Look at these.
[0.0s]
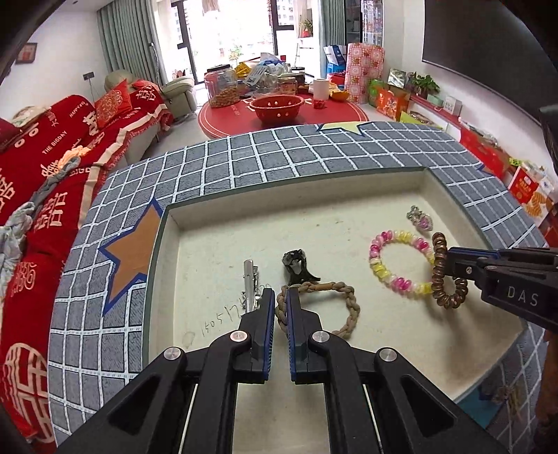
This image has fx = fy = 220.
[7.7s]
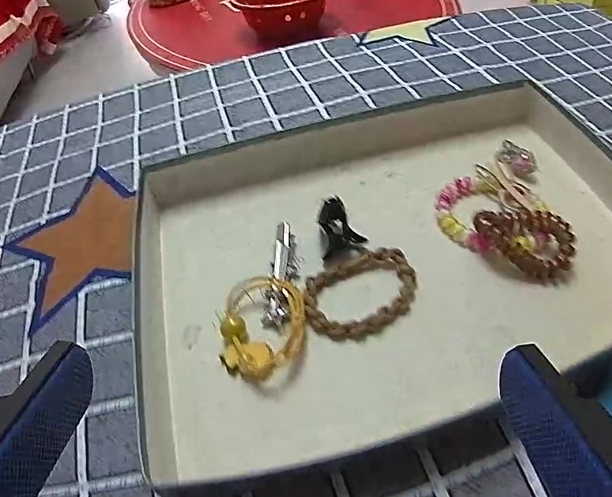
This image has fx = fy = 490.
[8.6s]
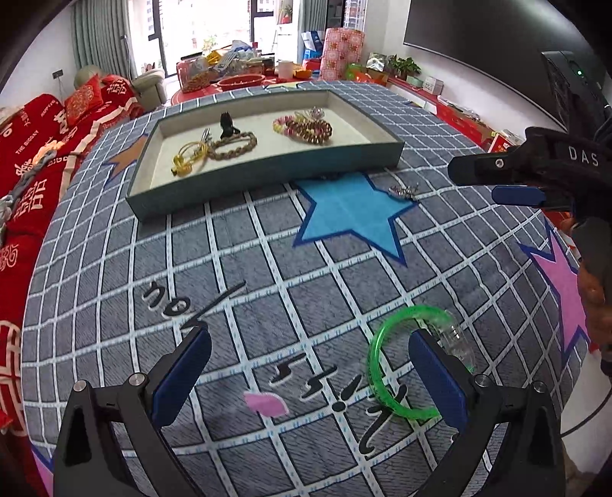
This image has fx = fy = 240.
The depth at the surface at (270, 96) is 12.1 in.
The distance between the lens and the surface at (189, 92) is 32.6 in.
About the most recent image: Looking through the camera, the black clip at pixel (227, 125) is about 9.9 in away.
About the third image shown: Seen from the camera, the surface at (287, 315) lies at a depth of 5.8 in.
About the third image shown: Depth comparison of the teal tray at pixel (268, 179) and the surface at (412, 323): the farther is the teal tray at pixel (268, 179).
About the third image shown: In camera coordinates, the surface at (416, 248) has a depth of 7.2 in.
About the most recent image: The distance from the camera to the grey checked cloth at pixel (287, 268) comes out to 6.6 in.
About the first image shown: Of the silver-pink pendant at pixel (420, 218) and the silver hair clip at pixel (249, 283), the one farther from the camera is the silver-pink pendant.
